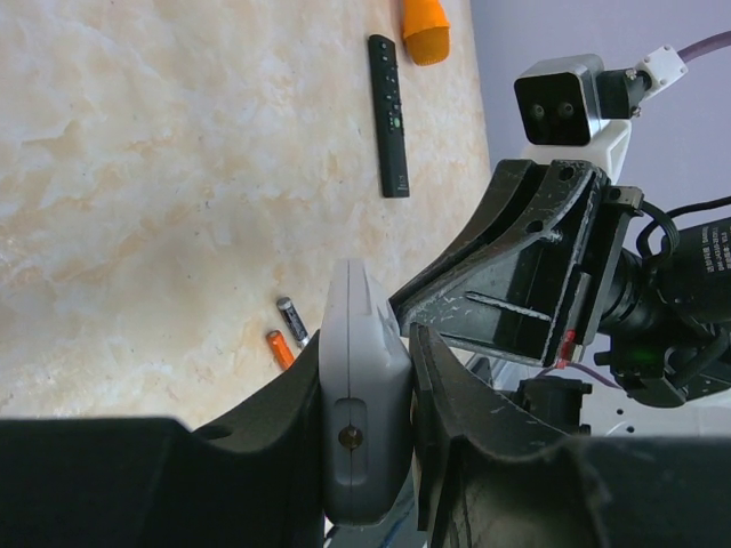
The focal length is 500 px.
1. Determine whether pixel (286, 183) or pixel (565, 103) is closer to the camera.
Pixel (565, 103).
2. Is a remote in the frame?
Yes.
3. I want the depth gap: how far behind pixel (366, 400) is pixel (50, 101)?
Approx. 124 mm.
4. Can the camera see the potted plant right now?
No.
